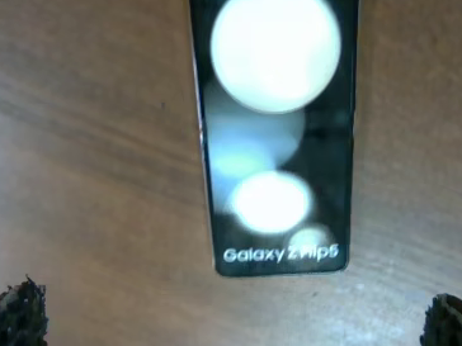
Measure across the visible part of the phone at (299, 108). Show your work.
True span ≈ 7.2 cm
Edges: (198, 108), (354, 108)
Apparent span = 354 - 198 = 156 px
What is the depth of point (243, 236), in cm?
21.1
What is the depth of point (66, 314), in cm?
24.0
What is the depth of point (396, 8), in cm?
18.1
